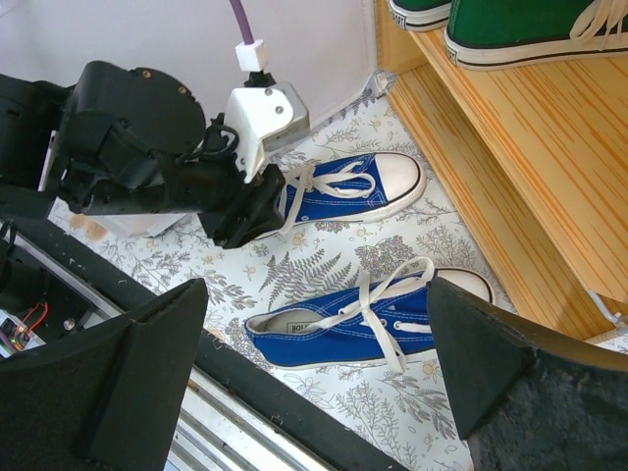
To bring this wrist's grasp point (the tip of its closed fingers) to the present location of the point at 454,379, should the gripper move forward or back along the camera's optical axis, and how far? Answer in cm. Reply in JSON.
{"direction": "back", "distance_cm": 3.1}

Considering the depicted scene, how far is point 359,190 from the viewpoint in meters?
0.452

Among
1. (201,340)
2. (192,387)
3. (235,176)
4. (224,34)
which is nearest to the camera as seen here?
(235,176)

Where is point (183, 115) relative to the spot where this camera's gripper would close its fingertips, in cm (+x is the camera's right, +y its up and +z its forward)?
(-7.9, 9.3, 8.0)

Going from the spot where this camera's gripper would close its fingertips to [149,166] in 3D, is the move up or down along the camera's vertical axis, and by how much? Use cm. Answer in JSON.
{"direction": "up", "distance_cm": 6.3}

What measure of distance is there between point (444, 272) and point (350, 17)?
301 millimetres

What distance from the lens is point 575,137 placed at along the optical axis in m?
0.306

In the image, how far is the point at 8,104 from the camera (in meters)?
0.230

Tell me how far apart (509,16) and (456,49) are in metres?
0.047

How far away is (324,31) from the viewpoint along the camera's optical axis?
42.3 cm

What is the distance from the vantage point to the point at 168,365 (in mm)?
111

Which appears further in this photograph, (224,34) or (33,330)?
(33,330)

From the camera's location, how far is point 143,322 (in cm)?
9.8

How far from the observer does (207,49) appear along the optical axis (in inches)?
14.31

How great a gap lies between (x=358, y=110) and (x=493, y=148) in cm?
27.7

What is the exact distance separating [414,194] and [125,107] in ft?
1.107

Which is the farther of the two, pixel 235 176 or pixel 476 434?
pixel 235 176

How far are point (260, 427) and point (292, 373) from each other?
0.064 metres

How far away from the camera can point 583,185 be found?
289mm

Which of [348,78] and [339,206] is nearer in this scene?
[339,206]

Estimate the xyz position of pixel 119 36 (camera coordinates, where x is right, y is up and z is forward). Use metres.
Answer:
(-0.164, 0.168, 0.314)

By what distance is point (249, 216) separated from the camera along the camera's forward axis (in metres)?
0.342

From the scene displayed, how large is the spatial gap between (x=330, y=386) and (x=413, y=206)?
0.234 metres

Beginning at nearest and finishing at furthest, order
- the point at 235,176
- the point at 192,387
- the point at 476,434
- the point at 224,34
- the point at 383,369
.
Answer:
1. the point at 476,434
2. the point at 235,176
3. the point at 224,34
4. the point at 383,369
5. the point at 192,387

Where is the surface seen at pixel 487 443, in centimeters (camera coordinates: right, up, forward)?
(4.3, -5.1, 9.6)

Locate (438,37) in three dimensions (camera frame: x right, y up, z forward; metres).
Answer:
(0.119, 0.199, 0.375)

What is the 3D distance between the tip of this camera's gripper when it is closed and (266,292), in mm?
327
